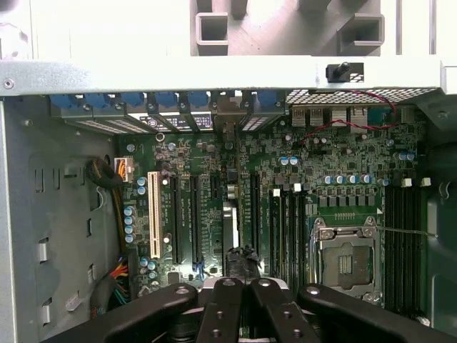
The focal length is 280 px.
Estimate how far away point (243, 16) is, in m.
0.297
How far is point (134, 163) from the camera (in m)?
0.287
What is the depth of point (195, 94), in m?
0.167
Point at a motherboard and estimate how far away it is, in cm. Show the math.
Position in the image: (297, 196)
Endpoints: (123, 199), (385, 208)
Apparent size = sqrt((385 - 123)**2 + (208 - 199)**2) = 262 px
True size ~ 27.5 cm
Distance = focal length * true size / apparent size = 280 * 27.5 / 262 = 29.4 cm
